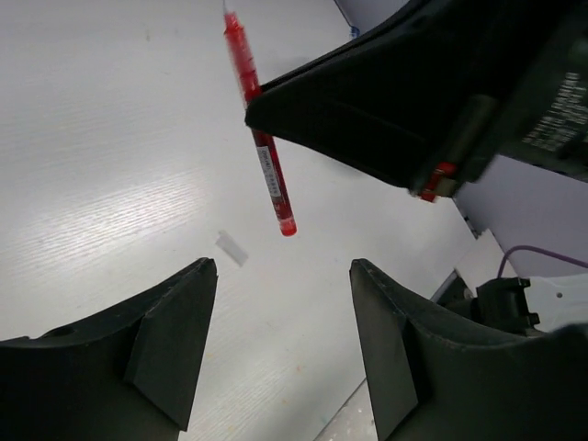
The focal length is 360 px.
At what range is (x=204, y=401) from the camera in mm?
332

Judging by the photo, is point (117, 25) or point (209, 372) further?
point (117, 25)

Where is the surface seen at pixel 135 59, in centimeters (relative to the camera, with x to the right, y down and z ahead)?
(-18.9, -19.5, 41.7)

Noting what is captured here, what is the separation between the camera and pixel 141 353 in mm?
81

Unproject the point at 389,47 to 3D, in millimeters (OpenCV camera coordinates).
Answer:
(36, -69, 137)

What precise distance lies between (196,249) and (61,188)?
5.32 inches

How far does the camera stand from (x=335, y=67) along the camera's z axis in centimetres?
14.6

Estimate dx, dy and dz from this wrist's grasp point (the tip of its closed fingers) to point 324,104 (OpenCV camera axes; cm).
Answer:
(1.8, -6.8, 0.5)

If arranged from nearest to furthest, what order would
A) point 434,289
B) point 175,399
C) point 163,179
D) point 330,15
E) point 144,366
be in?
point 144,366, point 175,399, point 163,179, point 434,289, point 330,15

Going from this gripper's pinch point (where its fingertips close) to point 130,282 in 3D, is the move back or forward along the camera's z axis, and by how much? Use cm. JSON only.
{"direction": "forward", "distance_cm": 18.2}

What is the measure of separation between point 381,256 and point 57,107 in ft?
1.459

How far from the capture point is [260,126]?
16.5cm

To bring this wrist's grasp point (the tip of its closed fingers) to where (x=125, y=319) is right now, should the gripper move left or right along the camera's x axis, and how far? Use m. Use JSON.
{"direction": "left", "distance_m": 0.034}

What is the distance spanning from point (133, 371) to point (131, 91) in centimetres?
40.0

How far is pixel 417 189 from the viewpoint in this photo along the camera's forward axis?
0.510ft

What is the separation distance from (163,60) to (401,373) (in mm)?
470

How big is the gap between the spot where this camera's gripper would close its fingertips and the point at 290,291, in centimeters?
28.7

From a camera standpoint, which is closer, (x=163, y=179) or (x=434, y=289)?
(x=163, y=179)

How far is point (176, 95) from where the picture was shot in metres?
0.433

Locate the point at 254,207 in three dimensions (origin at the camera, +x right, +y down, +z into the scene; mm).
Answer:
(-52, -23, 442)

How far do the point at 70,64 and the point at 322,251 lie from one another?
0.355 meters

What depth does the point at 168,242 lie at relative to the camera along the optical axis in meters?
0.366

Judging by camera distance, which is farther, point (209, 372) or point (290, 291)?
point (290, 291)

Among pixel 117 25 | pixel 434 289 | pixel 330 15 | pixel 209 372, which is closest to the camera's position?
pixel 209 372

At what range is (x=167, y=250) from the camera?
1.187 ft

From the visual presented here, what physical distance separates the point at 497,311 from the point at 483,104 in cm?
42.0

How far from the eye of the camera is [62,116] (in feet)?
1.141
